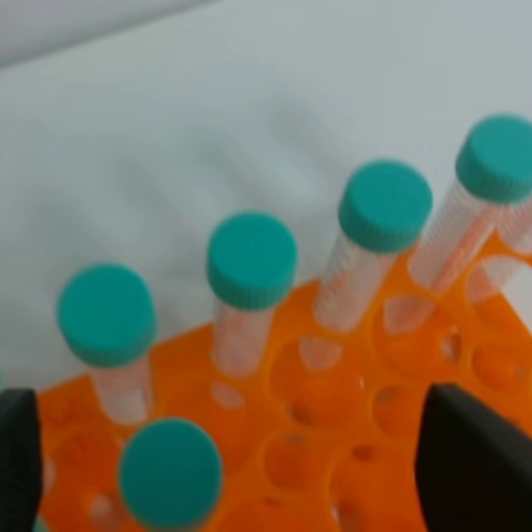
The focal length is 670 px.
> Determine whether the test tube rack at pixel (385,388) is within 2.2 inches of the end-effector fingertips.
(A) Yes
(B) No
B
